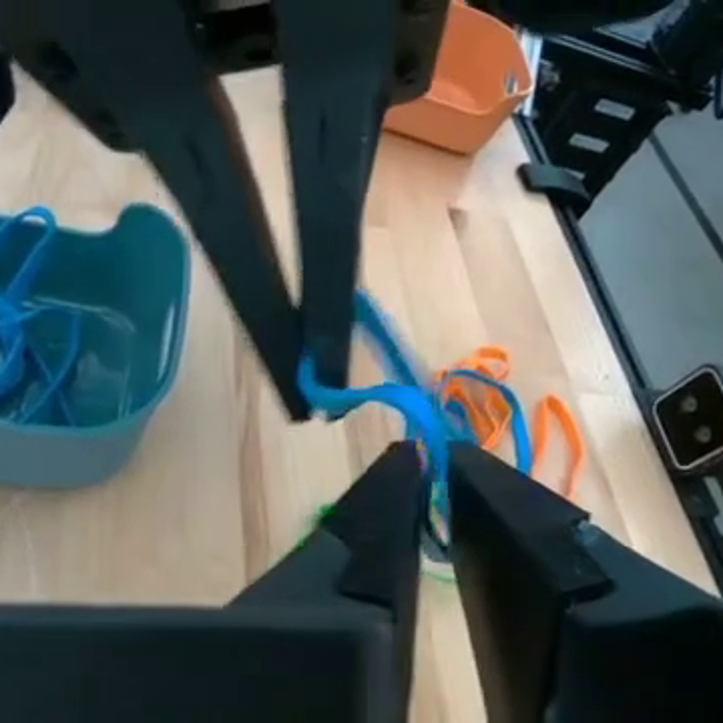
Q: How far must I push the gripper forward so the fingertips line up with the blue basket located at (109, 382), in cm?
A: approximately 14.4 cm
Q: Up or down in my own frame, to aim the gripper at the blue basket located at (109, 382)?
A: down
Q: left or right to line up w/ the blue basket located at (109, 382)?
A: left
